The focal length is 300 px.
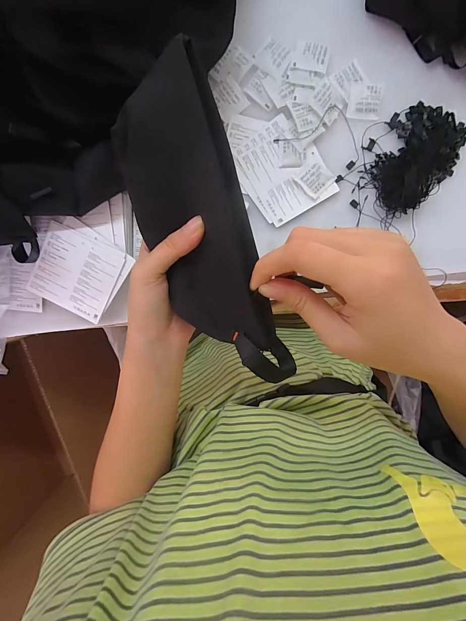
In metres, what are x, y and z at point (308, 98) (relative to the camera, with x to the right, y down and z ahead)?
(0.088, -0.249, 0.346)

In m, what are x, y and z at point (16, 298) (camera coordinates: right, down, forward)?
(-0.290, -0.016, 0.396)

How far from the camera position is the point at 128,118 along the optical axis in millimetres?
194

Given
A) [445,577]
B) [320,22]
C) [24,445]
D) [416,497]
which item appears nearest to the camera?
[445,577]

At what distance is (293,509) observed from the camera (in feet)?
0.663

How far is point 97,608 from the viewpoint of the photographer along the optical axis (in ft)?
0.588

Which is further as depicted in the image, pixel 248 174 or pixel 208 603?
pixel 248 174

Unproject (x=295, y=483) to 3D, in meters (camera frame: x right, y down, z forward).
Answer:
(0.047, 0.129, 0.220)

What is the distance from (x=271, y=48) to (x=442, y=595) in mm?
502

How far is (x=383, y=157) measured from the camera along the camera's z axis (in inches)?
14.21

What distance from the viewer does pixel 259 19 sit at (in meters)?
0.346

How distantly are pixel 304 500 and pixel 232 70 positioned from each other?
447 millimetres

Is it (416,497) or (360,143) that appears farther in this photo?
(360,143)

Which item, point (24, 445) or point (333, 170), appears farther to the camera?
point (24, 445)

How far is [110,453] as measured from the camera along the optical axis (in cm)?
29.1

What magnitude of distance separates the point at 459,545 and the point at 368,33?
49.2 centimetres

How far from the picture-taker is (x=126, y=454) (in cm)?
28.4

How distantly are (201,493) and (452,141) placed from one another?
1.509ft

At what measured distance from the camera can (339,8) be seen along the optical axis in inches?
13.63

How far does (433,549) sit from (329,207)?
33.5 centimetres

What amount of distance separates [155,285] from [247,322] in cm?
7.5

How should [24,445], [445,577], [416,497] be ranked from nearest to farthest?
[445,577] < [416,497] < [24,445]

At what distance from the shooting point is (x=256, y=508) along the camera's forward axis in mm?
198
